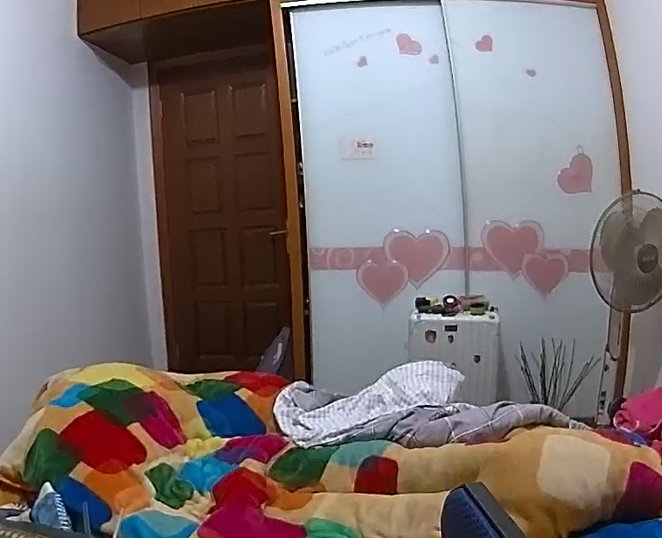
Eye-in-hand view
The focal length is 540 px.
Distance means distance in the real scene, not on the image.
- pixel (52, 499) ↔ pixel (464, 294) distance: 6.3 ft
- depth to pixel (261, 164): 9.9 ft
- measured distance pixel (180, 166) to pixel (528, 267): 6.6 ft
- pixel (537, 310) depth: 7.6 ft
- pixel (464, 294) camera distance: 7.7 ft
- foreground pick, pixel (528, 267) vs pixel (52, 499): pixel (52, 499)
